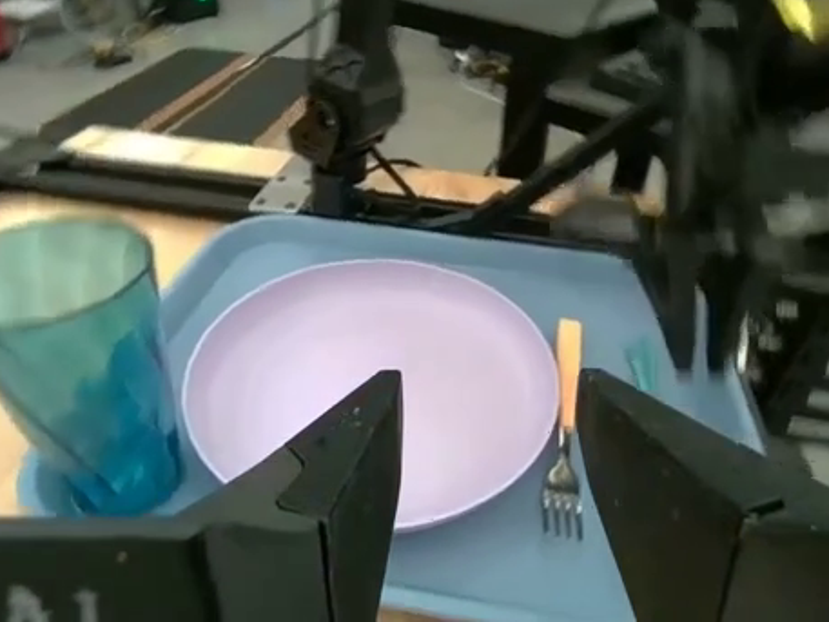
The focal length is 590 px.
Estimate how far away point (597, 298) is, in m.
0.527
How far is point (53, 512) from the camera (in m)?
0.320
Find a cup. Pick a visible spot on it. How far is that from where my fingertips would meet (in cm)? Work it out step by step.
Where the fingertips would meet: at (492, 403), depth ≈ 11.0 cm
Cup: at (44, 294), depth ≈ 29.7 cm
Ahead = object depth - fingertip depth = 29.7 - 11.0 = 18.7 cm
Right of the fingertips ≈ -21.1 cm
Down from the fingertips ≈ -2.2 cm
Straight-line distance = √(ahead² + right² + down²) = √(18.7² + (-21.1)² + (-2.2)²) = 28.3 cm
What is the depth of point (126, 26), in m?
4.109
